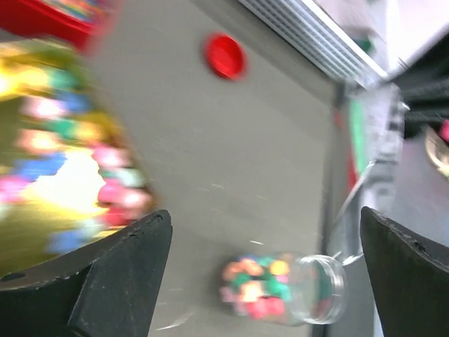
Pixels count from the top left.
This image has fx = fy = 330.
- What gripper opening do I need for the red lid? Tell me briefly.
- roughly 64 millimetres
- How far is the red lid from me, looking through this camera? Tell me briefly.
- 464 millimetres.
